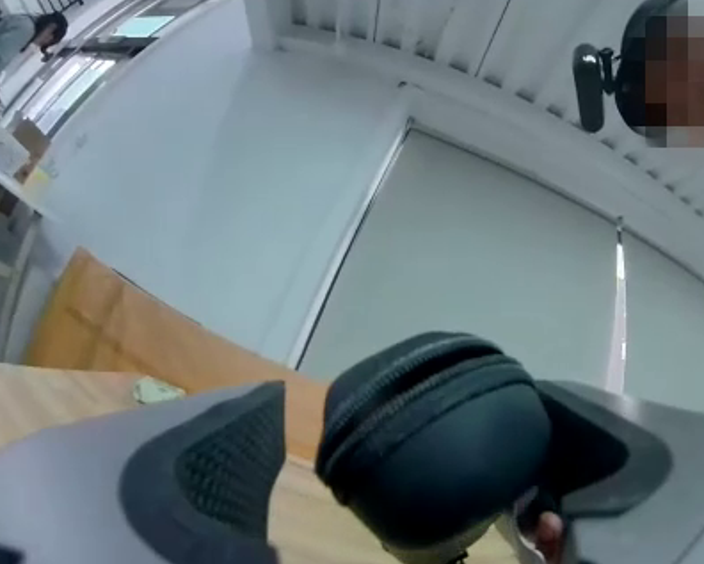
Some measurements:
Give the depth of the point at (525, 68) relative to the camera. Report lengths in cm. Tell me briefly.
In this image, the depth of the point at (525, 68) is roughly 111.5 centimetres.
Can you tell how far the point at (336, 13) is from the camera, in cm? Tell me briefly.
The z-distance from the camera to the point at (336, 13) is 124.4 centimetres.
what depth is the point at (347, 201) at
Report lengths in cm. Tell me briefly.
The distance from the camera to the point at (347, 201) is 116.5 centimetres.
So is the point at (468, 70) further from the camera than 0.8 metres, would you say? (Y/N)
Y
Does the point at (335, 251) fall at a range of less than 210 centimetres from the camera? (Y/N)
Y
